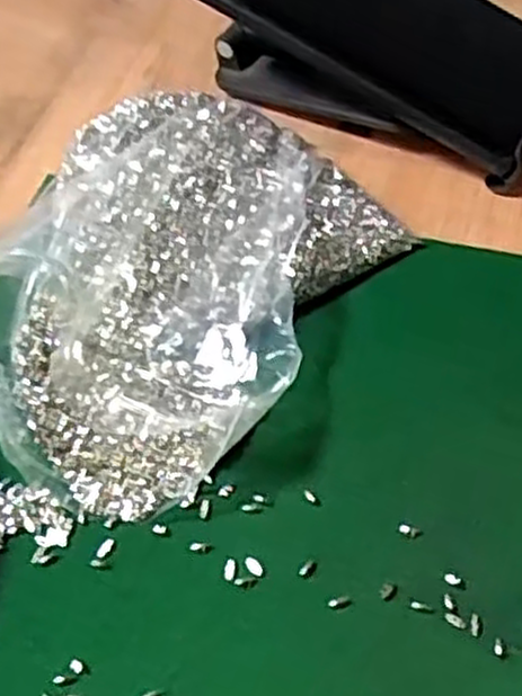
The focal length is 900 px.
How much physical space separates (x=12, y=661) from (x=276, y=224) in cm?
17.8

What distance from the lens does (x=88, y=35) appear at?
1.532ft

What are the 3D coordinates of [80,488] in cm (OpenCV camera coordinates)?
(-6.2, 4.8, 30.8)

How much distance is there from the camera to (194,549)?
0.29 metres

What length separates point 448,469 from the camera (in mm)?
302

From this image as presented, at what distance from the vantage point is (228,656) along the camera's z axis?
0.27 metres

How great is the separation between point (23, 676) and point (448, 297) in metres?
0.20

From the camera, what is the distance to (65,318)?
33.9cm

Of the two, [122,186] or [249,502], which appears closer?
[249,502]

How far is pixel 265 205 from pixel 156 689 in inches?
7.06

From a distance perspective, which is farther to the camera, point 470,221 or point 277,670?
point 470,221

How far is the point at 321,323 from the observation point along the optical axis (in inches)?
13.45

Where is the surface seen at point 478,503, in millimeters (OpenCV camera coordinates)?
(72, 52, 293)

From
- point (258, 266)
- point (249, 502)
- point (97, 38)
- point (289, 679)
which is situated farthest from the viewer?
point (97, 38)

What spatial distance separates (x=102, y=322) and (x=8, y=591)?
0.334ft

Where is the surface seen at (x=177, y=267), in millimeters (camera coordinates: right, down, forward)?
(-31, -30, 338)

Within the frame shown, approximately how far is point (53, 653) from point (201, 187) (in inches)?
6.96

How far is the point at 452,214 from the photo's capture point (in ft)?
1.22

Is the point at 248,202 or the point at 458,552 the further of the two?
the point at 248,202

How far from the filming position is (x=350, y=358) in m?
0.33

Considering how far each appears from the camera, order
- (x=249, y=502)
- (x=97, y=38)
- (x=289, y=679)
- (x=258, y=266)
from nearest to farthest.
(x=289, y=679) → (x=249, y=502) → (x=258, y=266) → (x=97, y=38)

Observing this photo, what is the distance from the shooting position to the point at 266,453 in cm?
31.0

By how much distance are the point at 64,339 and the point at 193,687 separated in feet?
0.45
